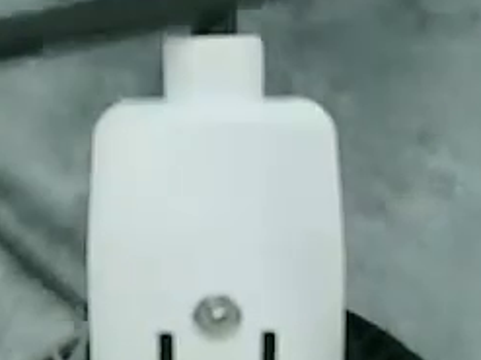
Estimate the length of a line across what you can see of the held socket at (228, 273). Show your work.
Actual size ≈ 3.1 cm
Edges: (88, 277), (343, 271)
Size in pixels = √((343 - 88)² + (277 - 271)²) = 255 px
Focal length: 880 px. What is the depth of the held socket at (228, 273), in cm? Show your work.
Distance = focal length · actual size / size in pixels = 880 · 3.1 / 255 = 10.7 cm
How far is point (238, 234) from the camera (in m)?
0.107
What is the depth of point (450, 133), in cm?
15.8
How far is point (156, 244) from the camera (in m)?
0.107
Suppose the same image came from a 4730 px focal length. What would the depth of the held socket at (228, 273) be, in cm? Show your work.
Distance = focal length · actual size / size in pixels = 4730 · 3.1 / 255 = 57.5 cm
